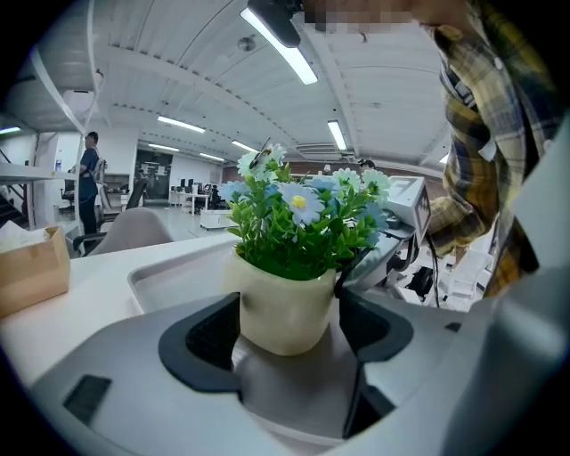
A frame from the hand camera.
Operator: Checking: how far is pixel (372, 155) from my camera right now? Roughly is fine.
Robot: 3.61 m
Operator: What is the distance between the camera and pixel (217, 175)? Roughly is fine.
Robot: 4.65 m
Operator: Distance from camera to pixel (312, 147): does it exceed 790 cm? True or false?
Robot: False
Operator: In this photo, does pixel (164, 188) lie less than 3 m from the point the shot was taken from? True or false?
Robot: False
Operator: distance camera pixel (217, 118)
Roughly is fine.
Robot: 2.56 m
